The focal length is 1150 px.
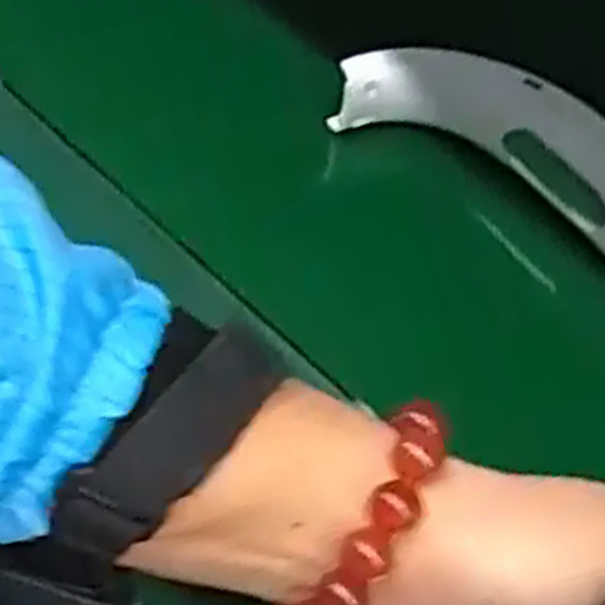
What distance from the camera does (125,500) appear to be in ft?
0.92

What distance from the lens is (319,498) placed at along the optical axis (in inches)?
11.74

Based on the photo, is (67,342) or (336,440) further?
(336,440)

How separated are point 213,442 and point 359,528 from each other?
45 mm

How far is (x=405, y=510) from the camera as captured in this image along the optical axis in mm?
290

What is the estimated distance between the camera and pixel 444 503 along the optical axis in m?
0.30

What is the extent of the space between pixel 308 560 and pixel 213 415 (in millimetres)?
50

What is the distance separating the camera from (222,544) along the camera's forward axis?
29.6cm

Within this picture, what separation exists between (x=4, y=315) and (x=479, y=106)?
0.31 meters

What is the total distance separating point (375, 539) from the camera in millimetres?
294

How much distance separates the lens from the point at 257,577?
1.005 ft

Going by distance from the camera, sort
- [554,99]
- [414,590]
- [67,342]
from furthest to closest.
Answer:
[554,99], [414,590], [67,342]

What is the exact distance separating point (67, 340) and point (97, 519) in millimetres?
50

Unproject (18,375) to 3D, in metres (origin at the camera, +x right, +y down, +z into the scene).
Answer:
(-0.068, 0.017, 0.267)

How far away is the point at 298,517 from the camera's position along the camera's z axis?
0.973ft

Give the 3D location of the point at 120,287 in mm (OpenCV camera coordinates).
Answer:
(-46, -4, 286)

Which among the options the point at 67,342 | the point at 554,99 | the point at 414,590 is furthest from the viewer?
the point at 554,99

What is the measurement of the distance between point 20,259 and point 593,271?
1.086ft

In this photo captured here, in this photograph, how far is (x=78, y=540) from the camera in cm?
29.1

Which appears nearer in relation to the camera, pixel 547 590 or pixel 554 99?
pixel 547 590

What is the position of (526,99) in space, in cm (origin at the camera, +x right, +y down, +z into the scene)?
(9.8, -8.9, 51.9)

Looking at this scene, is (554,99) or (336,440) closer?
(336,440)
